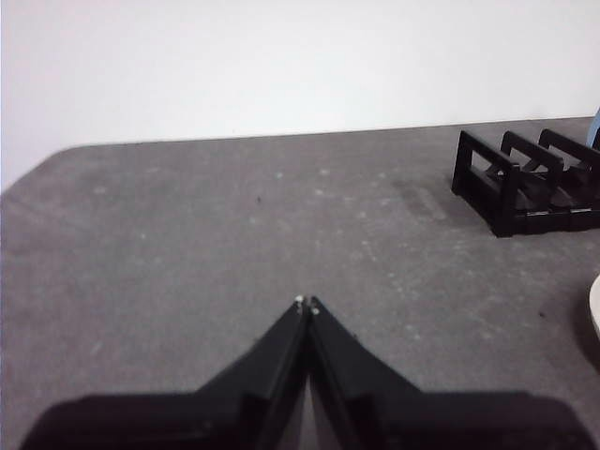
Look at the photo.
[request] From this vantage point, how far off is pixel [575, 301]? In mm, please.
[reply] about 347 mm
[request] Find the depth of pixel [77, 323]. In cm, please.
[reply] about 33.7 cm
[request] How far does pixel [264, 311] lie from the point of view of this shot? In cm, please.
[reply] about 34.3 cm
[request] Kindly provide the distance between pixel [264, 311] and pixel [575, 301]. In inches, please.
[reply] about 9.9 in
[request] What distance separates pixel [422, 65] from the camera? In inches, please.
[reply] about 29.4 in
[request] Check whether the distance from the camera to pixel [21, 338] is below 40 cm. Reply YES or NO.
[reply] YES
